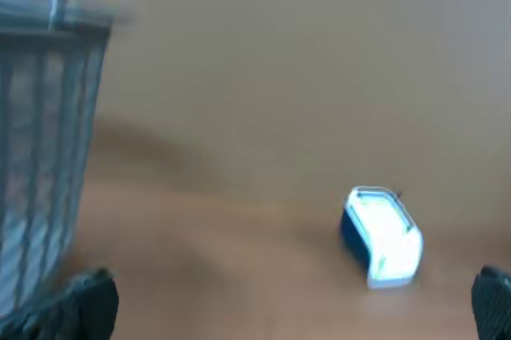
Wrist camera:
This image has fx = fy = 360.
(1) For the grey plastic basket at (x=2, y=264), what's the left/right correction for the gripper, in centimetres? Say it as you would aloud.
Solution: twenty-one centimetres left
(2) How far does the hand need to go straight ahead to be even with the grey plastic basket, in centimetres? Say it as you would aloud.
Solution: twelve centimetres
